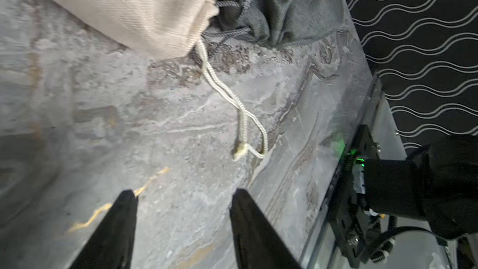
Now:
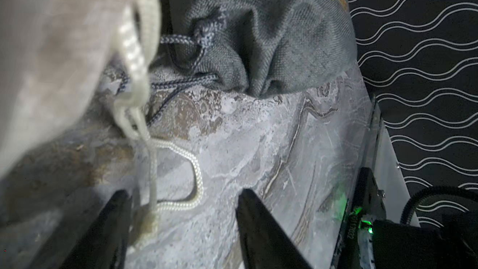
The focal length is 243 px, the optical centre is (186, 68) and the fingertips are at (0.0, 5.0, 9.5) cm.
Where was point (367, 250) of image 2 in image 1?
[359, 178]
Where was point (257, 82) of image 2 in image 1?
[275, 32]
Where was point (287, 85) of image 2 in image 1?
[294, 34]
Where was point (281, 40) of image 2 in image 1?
[290, 5]
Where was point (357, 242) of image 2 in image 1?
[351, 173]
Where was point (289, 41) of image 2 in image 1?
[295, 6]
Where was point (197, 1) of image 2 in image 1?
out of view
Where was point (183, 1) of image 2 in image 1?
out of view
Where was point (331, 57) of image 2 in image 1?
[323, 16]
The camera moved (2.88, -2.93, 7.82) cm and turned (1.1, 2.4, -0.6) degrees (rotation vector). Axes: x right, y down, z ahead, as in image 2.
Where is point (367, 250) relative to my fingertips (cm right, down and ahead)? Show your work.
In image 1: (359, 178)
Lens distortion: small
With the camera's turn undone = (359, 178) rotated by (-1.1, -2.4, 0.6) degrees = (344, 182)
Shift in y = 182 - 250 = -68 px
Pixels from centre = 182 - 68 = 114 px
Depth = (focal length * move down - pixels from centre * move ahead) / shift = (243 * (-2.93) - 114 * 7.82) / (-68) = (-711.99 - 891.48) / (-68) = -1603.47 / (-68) = 23.6 cm
Right of the camera ~ 17.6 cm
Down from the camera ~ 16.7 cm
From the fingertips = (right, down, depth) - fingertips = (17.6, 16.7, 23.6) - (0.0, 5.0, 9.5) = (17.6, 11.7, 14.1) cm
If I closed now, would that point be between the fingertips? no
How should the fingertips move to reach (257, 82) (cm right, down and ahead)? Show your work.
In image 1: (275, 32)
Lens distortion: small, but non-square pixels can throw off triangulation
Estimated depth ~ 12.4 cm
Right of the camera = (x - centre x) * depth / focal length = (257 - 186) * 12.4 / 243 = 3.6 cm
Down from the camera = (y - centre y) * depth / focal length = (82 - 68) * 12.4 / 243 = 0.7 cm
From the fingertips = (right, down, depth) - fingertips = (3.6, 0.7, 12.4) - (0.0, 5.0, 9.5) = (3.6, -4.3, 2.9) cm
If I closed now, would that point be between the fingertips? no
